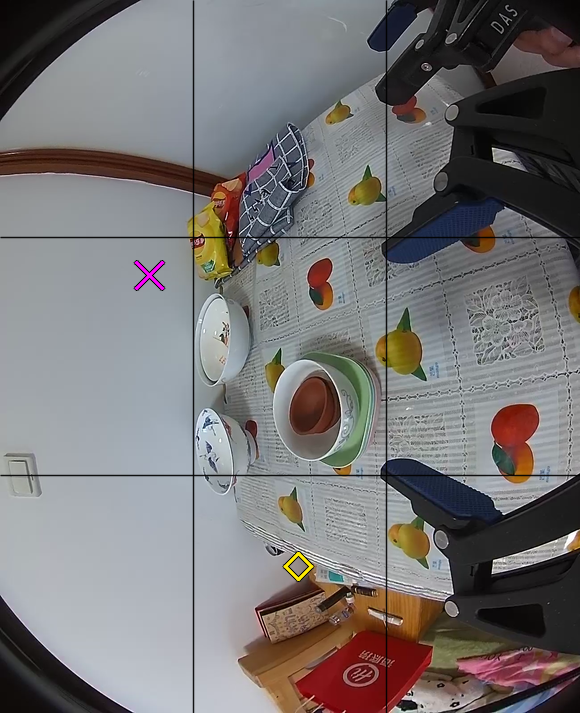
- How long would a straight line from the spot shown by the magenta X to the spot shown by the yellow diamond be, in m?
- About 0.934 m.
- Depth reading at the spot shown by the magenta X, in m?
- Depth: 0.585 m.
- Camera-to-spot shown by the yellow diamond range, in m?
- Depth: 0.675 m.
